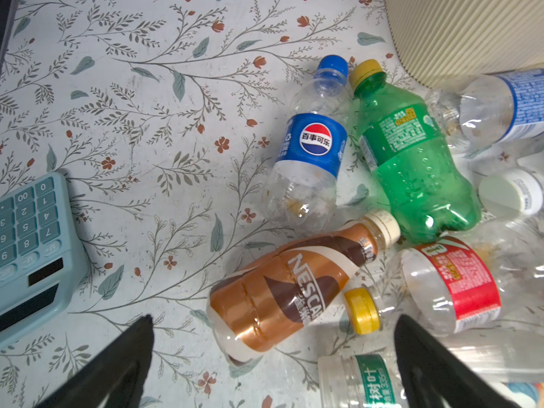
**Question:** Suppose the right side of the image were blacked out. Would the calculator be hidden?
Options: no | yes
**Answer:** no

**Question:** If the arm is centered on the calculator and needs to be centered on the blue-labelled bottle located at (299, 192), does it move left or right in the camera view?
Options: right | left
**Answer:** right

**Question:** Reading the image from its top edge downward, does the green bottle located at (435, 204) come before the calculator?
Options: no | yes
**Answer:** yes

**Question:** Imagine a barrier running down the left edge of the frame. Which would be nearer to it sideways, the green bottle located at (435, 204) or the blue-labelled bottle located at (299, 192)?
Options: the green bottle | the blue-labelled bottle
**Answer:** the blue-labelled bottle

